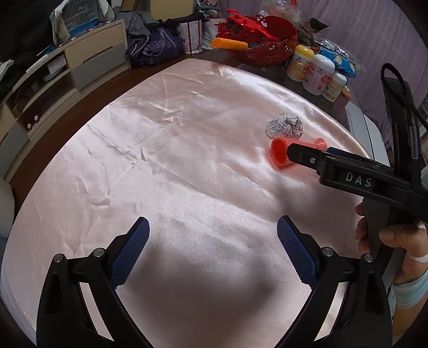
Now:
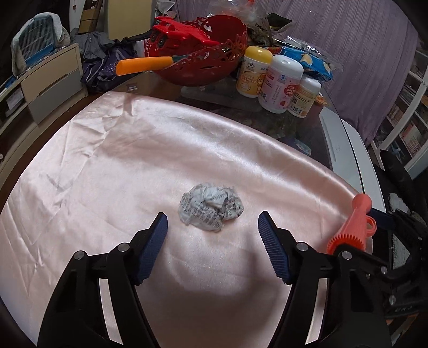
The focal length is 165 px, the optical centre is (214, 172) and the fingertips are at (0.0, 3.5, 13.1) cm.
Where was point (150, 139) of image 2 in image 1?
[240, 92]
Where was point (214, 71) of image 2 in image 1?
[272, 59]
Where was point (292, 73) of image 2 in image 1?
[327, 68]
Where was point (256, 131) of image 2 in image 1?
[305, 99]
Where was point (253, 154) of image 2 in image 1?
[304, 112]
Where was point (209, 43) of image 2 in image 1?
[273, 38]
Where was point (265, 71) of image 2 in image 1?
[308, 64]
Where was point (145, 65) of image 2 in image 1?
[230, 45]
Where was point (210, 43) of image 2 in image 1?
[274, 39]
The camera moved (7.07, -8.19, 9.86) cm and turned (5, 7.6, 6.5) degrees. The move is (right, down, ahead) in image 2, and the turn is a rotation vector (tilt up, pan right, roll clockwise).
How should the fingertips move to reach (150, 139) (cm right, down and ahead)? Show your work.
Match in image 1: (240, 92)
Lens distortion: too large to triangulate
Estimated depth ≈ 18.3 cm
Right of the camera ≈ -7.6 cm
Down from the camera ≈ -4.0 cm
Offset = (right, down, depth) - fingertips = (-7.6, -4.0, 18.3) - (0.0, 3.5, 13.1) = (-7.6, -7.5, 5.2) cm
Would the fingertips close on that exact spot? no
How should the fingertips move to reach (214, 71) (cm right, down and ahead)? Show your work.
Match in image 1: (272, 59)
Lens distortion: too large to triangulate
Estimated depth ≈ 24.6 cm
Right of the camera ≈ 0.1 cm
Down from the camera ≈ -17.3 cm
Offset = (right, down, depth) - fingertips = (0.1, -17.3, 24.6) - (0.0, 3.5, 13.1) = (0.1, -20.8, 11.5) cm
Would the fingertips close on that exact spot? no
